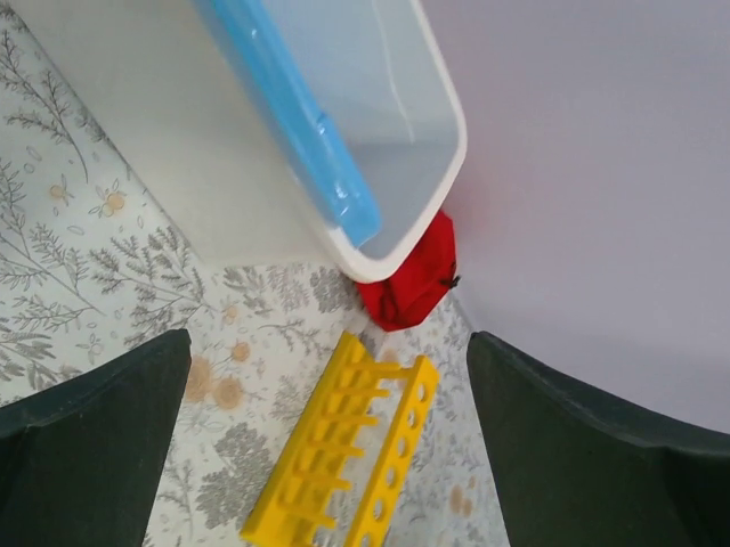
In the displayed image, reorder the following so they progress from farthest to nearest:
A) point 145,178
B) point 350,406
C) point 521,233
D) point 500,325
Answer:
1. point 500,325
2. point 521,233
3. point 350,406
4. point 145,178

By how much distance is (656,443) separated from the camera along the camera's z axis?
69 mm

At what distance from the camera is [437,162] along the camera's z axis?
43.8cm

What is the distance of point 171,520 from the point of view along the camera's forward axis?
0.378 meters

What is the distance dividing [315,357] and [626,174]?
398mm

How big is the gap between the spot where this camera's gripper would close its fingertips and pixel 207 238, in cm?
27.1

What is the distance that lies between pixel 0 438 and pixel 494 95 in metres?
0.561

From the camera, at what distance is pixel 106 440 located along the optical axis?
92 mm

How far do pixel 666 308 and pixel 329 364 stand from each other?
1.511ft

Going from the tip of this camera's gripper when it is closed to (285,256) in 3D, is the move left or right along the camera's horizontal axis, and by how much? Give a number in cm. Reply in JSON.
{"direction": "left", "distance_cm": 4.7}

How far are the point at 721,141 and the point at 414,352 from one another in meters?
0.412

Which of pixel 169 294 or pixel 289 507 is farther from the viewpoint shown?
pixel 289 507

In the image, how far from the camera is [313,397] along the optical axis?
0.515 metres

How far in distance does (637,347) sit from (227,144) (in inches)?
26.91

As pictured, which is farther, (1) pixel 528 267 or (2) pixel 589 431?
(1) pixel 528 267

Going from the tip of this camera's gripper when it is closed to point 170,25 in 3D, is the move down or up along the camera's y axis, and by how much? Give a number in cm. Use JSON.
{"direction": "up", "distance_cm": 15.6}

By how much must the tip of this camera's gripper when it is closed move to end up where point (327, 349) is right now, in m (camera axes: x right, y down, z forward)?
(-0.031, 0.064, 0.395)

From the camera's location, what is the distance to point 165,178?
1.168 feet

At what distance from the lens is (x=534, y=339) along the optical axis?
82.0 centimetres

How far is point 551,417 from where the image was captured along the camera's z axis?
9.5 centimetres

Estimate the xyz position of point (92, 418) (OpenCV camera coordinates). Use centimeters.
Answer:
(-5.0, 2.7, 8.7)

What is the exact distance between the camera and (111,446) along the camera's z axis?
0.310ft

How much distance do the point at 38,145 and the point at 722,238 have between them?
677 mm

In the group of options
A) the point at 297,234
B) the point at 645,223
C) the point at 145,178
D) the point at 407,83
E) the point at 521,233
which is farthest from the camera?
the point at 521,233

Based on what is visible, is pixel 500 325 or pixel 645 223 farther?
pixel 500 325

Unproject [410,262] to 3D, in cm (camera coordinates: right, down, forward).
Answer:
(5.3, -1.3, 59.3)

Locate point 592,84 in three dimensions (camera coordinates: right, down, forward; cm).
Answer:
(22.7, -18.9, 50.3)
